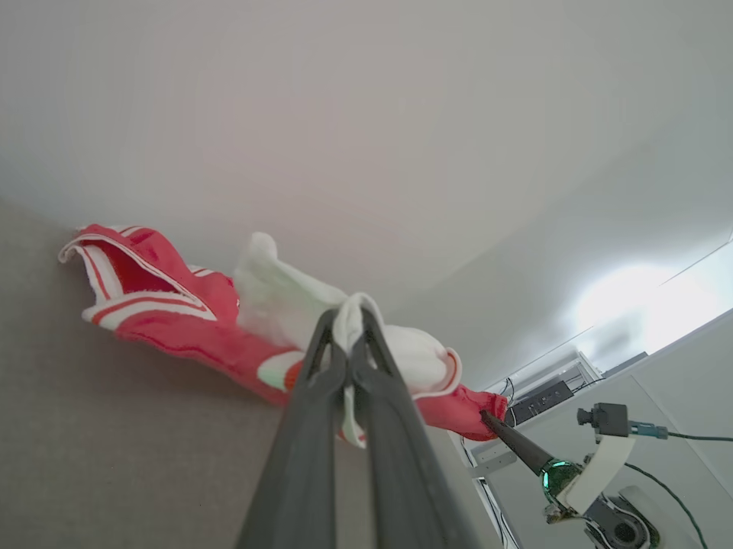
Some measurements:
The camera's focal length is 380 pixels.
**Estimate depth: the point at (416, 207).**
539 millimetres

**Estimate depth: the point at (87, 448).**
190 millimetres

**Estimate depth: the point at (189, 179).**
402 millimetres

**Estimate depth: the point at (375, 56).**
370 millimetres

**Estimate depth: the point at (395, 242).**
575 millimetres

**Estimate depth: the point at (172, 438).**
233 millimetres

